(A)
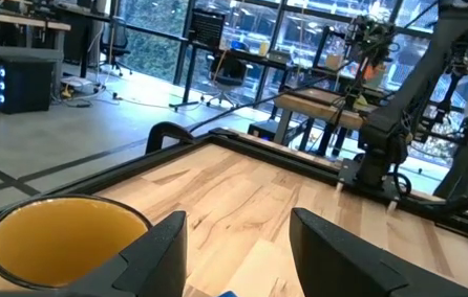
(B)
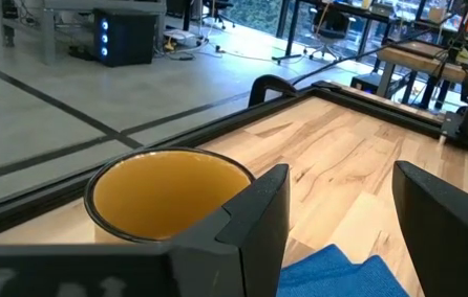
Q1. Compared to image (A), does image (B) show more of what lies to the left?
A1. Yes

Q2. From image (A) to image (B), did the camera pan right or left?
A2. Left

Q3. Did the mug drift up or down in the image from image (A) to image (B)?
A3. Up

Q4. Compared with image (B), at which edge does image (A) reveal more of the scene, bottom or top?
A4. Top

